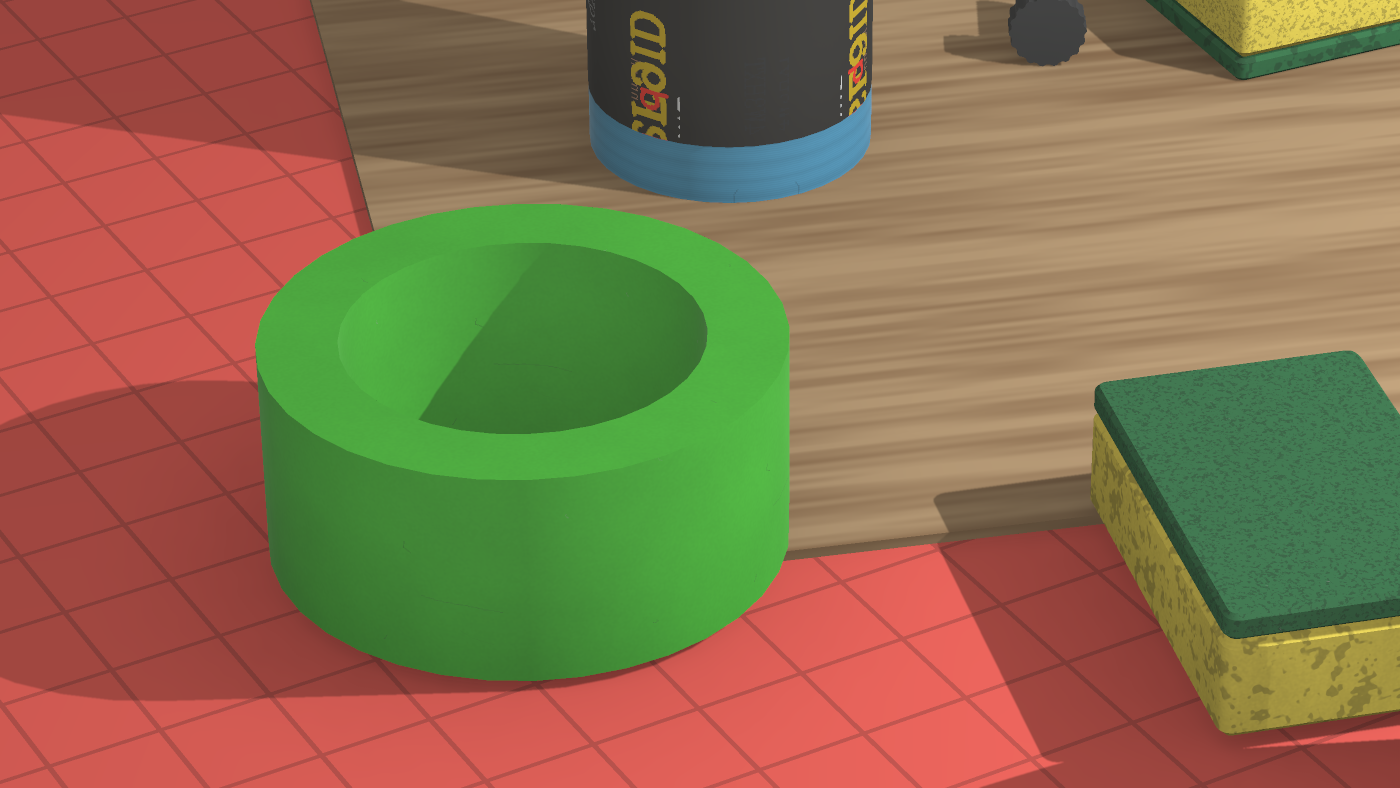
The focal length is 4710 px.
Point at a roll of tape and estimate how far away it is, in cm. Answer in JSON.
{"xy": [525, 510], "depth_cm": 92.4}
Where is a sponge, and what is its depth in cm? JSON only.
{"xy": [1262, 531], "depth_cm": 93.5}
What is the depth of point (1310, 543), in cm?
93.1
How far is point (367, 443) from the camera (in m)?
0.932
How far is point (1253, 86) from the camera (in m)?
1.157
